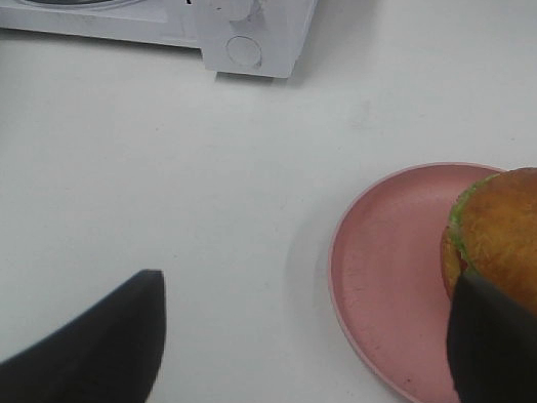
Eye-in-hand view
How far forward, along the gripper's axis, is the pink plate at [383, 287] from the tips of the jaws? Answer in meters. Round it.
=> 0.22
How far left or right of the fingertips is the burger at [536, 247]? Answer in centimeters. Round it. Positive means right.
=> 12
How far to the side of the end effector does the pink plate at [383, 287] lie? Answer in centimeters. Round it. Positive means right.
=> 6
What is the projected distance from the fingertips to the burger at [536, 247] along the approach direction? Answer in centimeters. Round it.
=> 14
